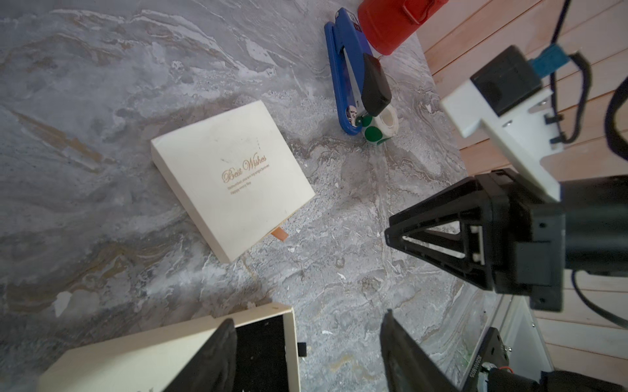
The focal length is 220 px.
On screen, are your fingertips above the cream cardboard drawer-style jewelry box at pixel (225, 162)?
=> no
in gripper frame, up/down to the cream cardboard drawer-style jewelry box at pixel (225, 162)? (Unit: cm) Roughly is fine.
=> up 4 centimeters
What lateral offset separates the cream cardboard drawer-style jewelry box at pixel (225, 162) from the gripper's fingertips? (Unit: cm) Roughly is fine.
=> left 6 centimeters
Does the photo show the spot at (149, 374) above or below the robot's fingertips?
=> below
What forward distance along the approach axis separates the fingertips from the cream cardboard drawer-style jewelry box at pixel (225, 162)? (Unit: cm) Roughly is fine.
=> 9 centimeters
